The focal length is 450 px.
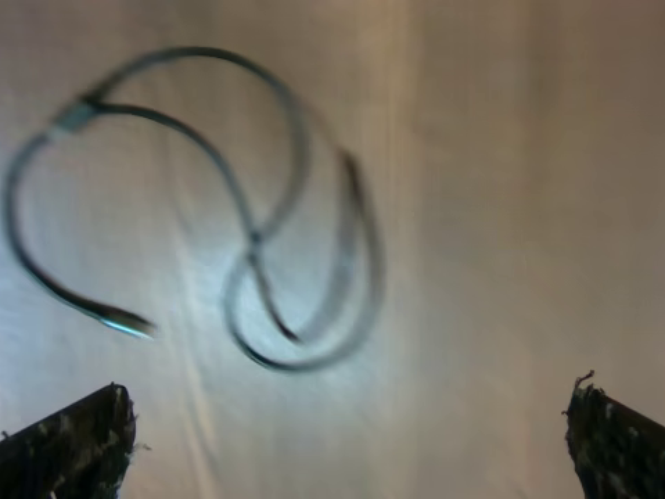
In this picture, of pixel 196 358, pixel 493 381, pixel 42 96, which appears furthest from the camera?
pixel 493 381

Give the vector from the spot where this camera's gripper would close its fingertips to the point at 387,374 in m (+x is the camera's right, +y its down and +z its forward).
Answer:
(0.040, 0.067, 0.264)

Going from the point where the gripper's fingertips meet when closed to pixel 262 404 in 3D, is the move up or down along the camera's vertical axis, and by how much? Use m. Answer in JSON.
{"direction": "down", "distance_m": 0.082}

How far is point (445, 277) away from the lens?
354 mm

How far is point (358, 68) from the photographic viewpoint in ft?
1.005

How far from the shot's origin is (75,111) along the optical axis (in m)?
0.275

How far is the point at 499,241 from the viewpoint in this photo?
358mm

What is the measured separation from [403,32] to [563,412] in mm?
362

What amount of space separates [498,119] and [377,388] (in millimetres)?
230

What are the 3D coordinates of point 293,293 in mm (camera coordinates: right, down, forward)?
(-28, 31, 327)

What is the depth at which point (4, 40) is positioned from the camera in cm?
26.1

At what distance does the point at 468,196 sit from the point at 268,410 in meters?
0.224

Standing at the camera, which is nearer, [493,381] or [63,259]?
[63,259]

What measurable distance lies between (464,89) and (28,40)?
27.8 centimetres

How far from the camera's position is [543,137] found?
1.146ft

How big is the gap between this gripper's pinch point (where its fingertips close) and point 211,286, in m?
0.235

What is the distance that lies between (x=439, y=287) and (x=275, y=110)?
0.597 ft

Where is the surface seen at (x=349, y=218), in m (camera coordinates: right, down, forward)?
(0.013, -0.022, 0.326)

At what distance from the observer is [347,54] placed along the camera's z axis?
30.3 cm

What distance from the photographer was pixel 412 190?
332 millimetres

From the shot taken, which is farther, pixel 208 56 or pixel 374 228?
pixel 374 228

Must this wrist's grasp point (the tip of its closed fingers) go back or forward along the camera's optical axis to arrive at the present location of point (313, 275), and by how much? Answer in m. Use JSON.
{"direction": "forward", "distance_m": 0.233}

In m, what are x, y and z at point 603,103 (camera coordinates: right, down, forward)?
(0.222, -0.120, 0.355)

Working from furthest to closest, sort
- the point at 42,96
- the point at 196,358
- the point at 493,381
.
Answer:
the point at 493,381 → the point at 196,358 → the point at 42,96

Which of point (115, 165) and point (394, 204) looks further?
point (394, 204)

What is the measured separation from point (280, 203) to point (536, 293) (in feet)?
0.758

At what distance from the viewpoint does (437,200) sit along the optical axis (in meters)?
0.339
